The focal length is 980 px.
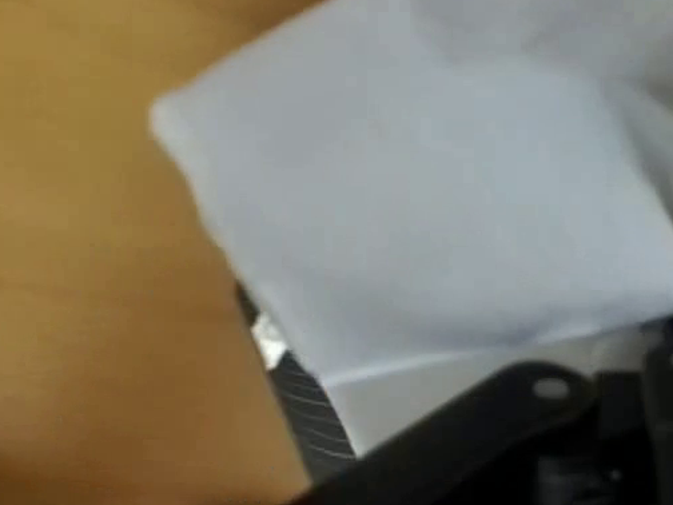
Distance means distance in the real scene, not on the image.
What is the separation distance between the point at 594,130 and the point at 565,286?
25 mm

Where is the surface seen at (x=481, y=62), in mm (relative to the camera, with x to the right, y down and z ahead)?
(23, -30, 152)

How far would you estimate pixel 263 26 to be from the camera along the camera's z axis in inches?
7.34

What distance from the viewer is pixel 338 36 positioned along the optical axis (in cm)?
15.8

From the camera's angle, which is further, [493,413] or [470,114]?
[470,114]

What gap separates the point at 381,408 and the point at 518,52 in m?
0.063

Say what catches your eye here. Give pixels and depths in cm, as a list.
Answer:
- paper towel (492, 181): 15.4 cm

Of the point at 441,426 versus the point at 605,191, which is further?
the point at 605,191

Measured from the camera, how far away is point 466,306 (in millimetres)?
159

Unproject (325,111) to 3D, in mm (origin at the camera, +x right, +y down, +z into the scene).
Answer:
(-2, -23, 161)

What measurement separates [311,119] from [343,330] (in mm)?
35

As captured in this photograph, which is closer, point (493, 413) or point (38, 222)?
point (493, 413)

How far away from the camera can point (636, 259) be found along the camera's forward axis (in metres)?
0.147

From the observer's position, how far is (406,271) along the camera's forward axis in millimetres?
161

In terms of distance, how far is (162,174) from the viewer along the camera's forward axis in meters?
0.206

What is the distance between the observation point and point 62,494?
25.1cm

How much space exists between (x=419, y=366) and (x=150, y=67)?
0.079 metres

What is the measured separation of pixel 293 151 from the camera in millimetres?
164
